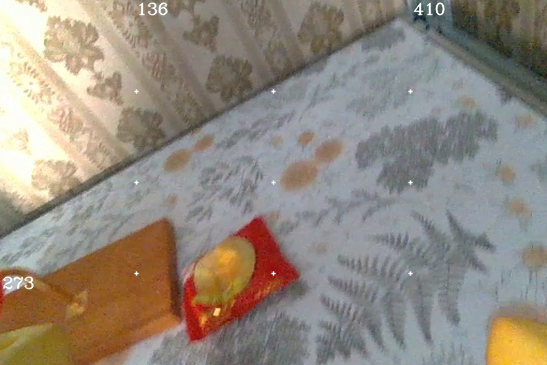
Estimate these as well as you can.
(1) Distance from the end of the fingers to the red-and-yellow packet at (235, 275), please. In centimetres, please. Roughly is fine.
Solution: 27 cm
